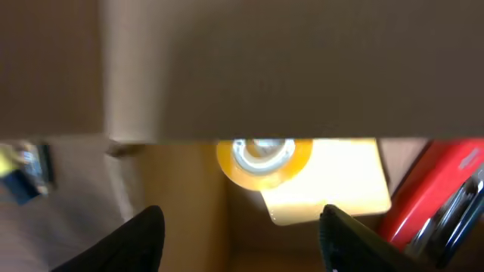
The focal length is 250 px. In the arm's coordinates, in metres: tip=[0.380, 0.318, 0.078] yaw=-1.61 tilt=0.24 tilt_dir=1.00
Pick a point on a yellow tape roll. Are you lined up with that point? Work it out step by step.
Yellow tape roll: pixel (254, 181)
Spot straight below the gripper: (260, 162)
Error right in the image ~ -0.004 m
Error up in the image ~ -0.011 m
Image right, in the arm's axes = (cos(yaw), sin(yaw)) = (cos(-1.61), sin(-1.61)) = (-0.039, -0.999)
Image up, in the arm's axes = (-sin(yaw), cos(yaw)) = (0.999, -0.039)
Move = error right * image right + error up * image up = -0.004 * (-0.039, -0.999) + (-0.011) * (0.999, -0.039) = (-0.011, 0.004) m
New position = tip + move = (0.380, 0.318) + (-0.011, 0.004) = (0.369, 0.322) m
Length of the move = sqrt((-0.011)**2 + 0.004**2) = 0.012 m
Lined up (within 0.02 m)? 0.012 < 0.02, so yes
